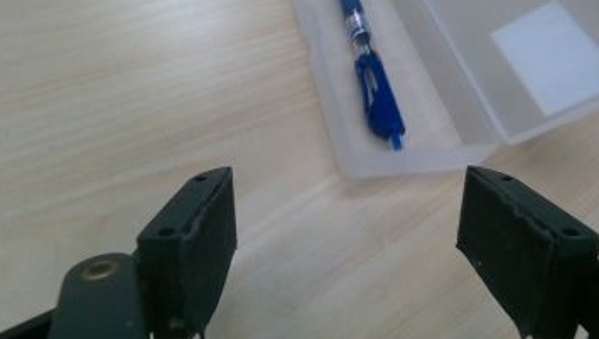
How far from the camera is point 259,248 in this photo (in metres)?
0.136

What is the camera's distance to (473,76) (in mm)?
181

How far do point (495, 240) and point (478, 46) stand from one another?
13.8 cm

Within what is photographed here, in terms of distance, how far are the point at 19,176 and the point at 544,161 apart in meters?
0.233

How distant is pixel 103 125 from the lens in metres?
0.155

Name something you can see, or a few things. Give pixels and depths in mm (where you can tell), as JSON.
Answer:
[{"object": "pen", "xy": [368, 68], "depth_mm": 187}, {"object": "clear plastic case", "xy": [351, 164]}, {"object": "white label", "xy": [559, 56], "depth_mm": 160}]

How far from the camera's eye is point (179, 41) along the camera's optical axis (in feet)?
0.618

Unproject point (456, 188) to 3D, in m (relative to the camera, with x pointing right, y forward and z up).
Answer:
(0.072, 0.164, -0.008)

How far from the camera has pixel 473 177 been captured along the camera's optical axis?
0.092 meters

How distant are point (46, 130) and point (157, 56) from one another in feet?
0.197

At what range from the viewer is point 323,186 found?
154 mm

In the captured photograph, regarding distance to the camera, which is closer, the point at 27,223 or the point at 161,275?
the point at 161,275

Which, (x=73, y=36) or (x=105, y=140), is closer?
(x=105, y=140)

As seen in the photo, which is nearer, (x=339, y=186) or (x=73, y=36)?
(x=339, y=186)

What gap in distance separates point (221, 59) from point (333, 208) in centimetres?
9.6

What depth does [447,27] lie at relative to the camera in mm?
199

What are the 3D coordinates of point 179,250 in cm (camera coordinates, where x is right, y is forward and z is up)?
(-2.2, 6.7, -1.5)

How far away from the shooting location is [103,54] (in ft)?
0.578
